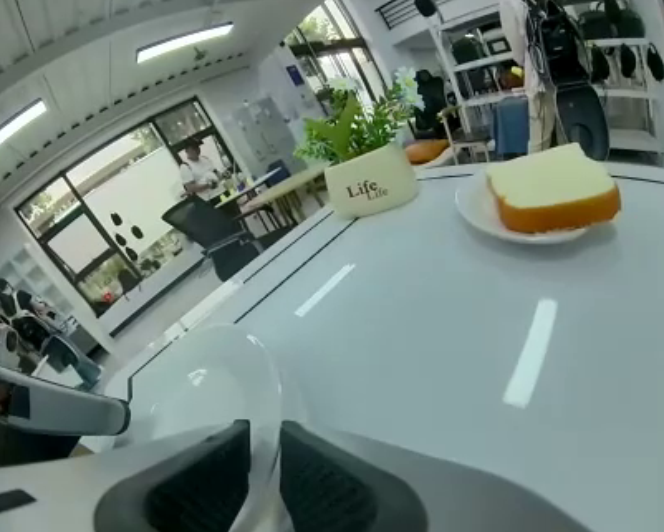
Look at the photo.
Question: What's the camera depth reading for the surface at (404, 352) (feet)?
Answer: 0.5

Question: The surface at (424, 156) and the surface at (141, 282): which of them is farther from the lens?
Answer: surface at (141, 282)

Question: Is the gap between the camera and the surface at (176, 141) smaller than 21 feet? Return a boolean.
Answer: True

